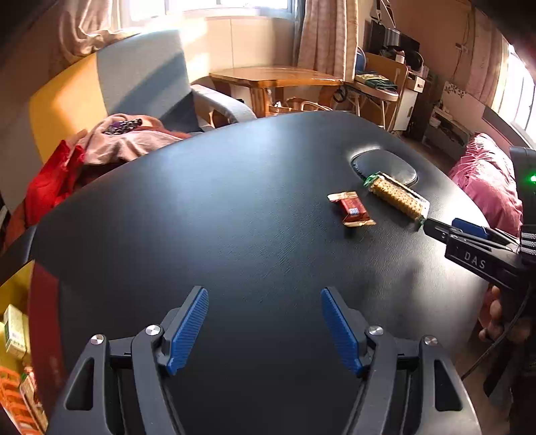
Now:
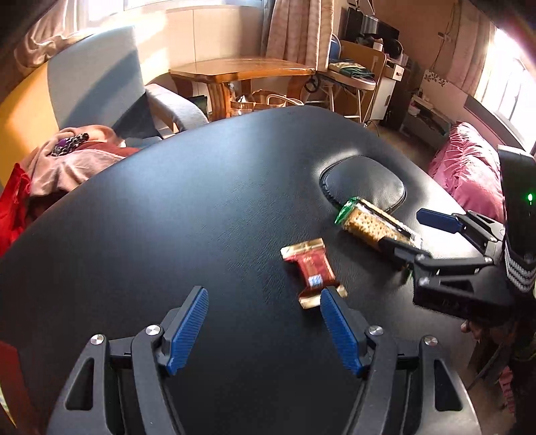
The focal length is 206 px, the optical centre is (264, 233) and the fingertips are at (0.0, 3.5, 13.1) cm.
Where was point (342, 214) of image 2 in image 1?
[368, 181]
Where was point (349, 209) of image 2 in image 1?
[373, 178]
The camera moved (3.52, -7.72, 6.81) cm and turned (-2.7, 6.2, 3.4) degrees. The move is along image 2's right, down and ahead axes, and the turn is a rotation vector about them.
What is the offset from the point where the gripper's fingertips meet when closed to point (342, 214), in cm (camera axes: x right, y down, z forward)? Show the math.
In image 1: (368, 181)
Lens distortion: too large to triangulate
Depth by eye: about 21.0 cm
Right of the camera: about 8.4 cm
Down from the camera: about -2.1 cm
From the fingertips = (right, down, depth) - fingertips = (8.4, -2.1, 21.0) - (0.0, 3.5, 13.1) = (8.4, -5.6, 7.9) cm
Between the fingers? no
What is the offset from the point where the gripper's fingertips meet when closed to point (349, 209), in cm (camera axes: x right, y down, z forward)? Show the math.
In image 1: (373, 178)
Lens distortion: too large to triangulate
Depth by eye: about 20.9 cm
Right of the camera: about 9.3 cm
Down from the camera: about -2.6 cm
From the fingertips = (right, down, depth) - fingertips = (9.3, -2.6, 20.9) - (0.0, 3.5, 13.1) = (9.3, -6.1, 7.8) cm
Between the fingers? no
